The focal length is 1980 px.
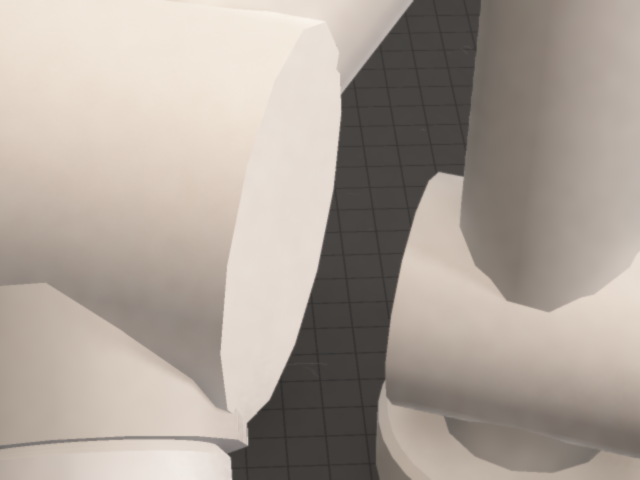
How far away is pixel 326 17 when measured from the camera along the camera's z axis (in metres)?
0.510

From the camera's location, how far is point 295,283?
522mm

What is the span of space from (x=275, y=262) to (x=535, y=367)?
327mm

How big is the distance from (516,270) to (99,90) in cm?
35.9

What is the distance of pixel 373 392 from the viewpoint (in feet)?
3.087

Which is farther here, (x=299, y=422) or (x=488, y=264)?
(x=299, y=422)

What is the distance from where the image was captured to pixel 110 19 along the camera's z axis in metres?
0.475

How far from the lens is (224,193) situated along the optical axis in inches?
17.64

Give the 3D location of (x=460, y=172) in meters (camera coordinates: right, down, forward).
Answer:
(0.076, -0.037, 1.077)

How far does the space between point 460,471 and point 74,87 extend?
0.431 m

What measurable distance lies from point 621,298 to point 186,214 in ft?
1.235

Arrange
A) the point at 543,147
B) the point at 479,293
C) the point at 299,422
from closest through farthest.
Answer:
the point at 543,147 → the point at 479,293 → the point at 299,422

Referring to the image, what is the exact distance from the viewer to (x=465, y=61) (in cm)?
116.1

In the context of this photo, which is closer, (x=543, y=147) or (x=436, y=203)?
(x=543, y=147)

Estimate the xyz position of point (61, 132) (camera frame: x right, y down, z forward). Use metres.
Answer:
(-0.060, -0.025, 0.456)

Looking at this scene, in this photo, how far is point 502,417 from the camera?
2.710 ft

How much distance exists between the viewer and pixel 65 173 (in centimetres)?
45.6

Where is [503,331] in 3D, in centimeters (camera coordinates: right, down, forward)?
(7.4, 3.7, 80.1)

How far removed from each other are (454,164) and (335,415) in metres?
0.209

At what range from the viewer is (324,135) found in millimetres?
521

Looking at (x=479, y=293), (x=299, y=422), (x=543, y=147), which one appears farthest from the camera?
(x=299, y=422)

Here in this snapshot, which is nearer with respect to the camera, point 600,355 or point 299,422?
point 600,355

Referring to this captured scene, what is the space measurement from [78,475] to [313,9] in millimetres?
135
